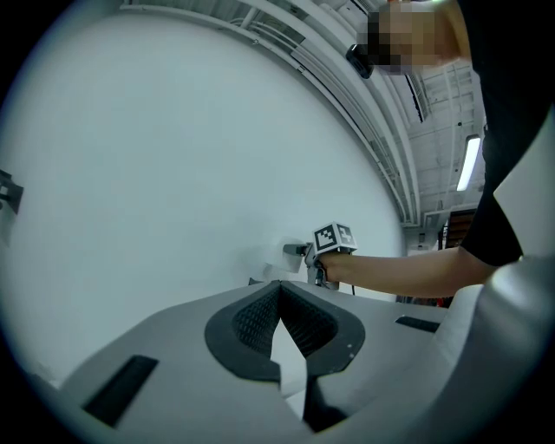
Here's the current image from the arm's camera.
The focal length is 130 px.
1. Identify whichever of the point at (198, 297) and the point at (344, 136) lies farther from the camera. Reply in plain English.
The point at (344, 136) is further away.
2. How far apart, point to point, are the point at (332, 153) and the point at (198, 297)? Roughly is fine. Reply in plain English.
Roughly 1.04 meters.
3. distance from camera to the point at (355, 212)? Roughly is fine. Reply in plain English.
It's 0.92 meters away.
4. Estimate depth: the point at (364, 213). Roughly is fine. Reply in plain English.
It's 1.03 meters away.
